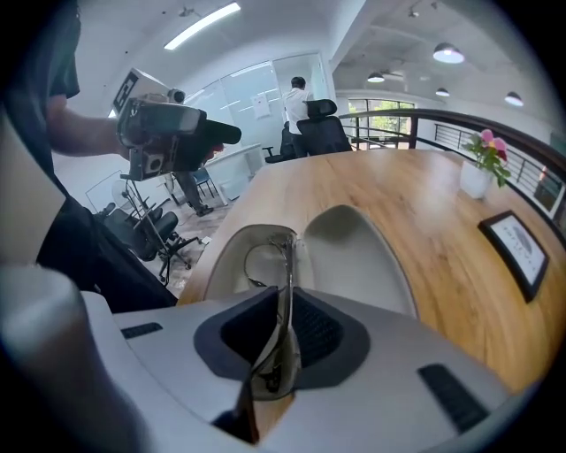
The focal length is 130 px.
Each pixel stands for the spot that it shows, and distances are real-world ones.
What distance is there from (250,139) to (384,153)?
296.4cm

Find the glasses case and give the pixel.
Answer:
[354, 257]

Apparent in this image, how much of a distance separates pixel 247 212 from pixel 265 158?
235.2 centimetres

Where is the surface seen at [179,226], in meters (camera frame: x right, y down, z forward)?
(-1.955, 0.052, 2.086)

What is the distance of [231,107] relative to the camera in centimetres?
218.2

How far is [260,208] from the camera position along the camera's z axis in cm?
27.8

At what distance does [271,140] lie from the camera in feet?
8.54

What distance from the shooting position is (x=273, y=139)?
258.8cm

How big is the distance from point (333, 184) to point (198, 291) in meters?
0.32

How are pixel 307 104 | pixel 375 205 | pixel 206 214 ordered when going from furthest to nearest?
pixel 206 214 → pixel 307 104 → pixel 375 205

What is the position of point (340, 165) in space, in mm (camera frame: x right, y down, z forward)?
(163, -175, 367)

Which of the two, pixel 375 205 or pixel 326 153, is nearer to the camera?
pixel 375 205

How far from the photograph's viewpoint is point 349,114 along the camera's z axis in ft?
5.90

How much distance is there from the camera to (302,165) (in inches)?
17.55

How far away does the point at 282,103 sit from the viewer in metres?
2.13

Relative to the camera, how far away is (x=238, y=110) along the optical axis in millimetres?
2225

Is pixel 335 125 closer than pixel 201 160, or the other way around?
pixel 201 160

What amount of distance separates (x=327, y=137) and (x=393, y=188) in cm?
103.8
